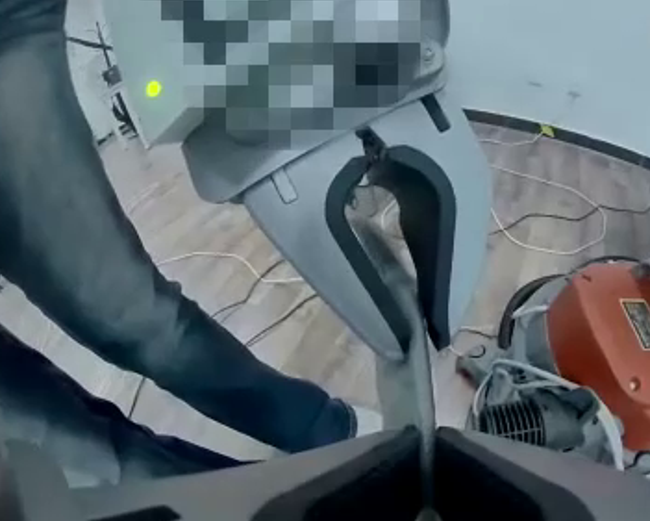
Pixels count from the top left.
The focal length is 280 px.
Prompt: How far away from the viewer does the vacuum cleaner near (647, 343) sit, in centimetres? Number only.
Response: 13.3

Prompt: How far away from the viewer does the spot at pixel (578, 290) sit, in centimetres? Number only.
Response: 19.3

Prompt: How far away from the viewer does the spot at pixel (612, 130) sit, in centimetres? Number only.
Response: 104.9

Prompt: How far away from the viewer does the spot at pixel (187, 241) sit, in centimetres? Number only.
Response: 126.8

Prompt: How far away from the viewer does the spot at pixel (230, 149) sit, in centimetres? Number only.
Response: 12.7

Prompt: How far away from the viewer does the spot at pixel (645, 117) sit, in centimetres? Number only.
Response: 84.4

